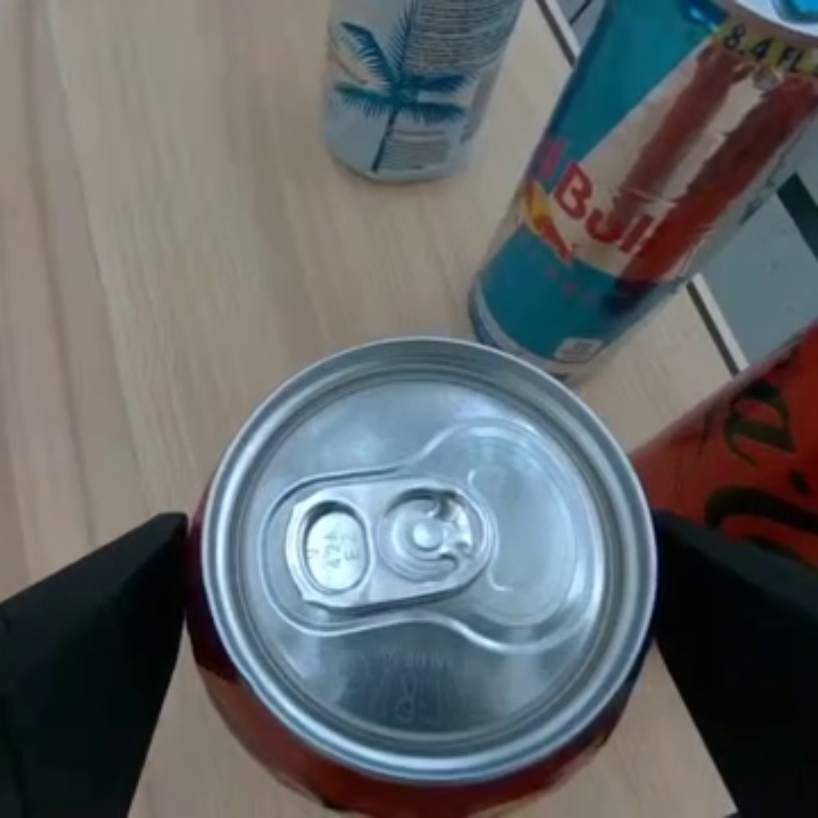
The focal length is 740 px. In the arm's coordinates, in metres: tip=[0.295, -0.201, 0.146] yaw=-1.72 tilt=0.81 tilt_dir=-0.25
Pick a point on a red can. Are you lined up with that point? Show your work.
Red can: pixel (414, 566)
Spot straight below the gripper: (425, 539)
Error right in the image ~ -0.006 m
Error up in the image ~ -0.009 m
Image right, in the arm's axes = (cos(yaw), sin(yaw)) = (cos(-1.72), sin(-1.72)) = (-0.149, -0.989)
Image up, in the arm's axes = (-sin(yaw), cos(yaw)) = (0.989, -0.149)
Move = error right * image right + error up * image up = -0.006 * (-0.149, -0.989) + (-0.009) * (0.989, -0.149) = (-0.008, 0.007) m
Target = tip + move = (0.295, -0.201) + (-0.008, 0.007) = (0.287, -0.194) m
Distance to move = sqrt((-0.008)**2 + 0.007**2) = 0.011 m
Lined up (within 0.02 m)? 0.011 < 0.02, so yes
